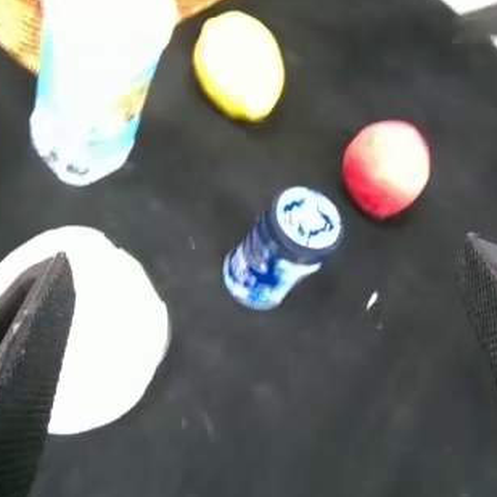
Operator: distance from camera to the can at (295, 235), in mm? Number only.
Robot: 293
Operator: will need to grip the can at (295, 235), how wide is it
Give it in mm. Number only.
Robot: 44
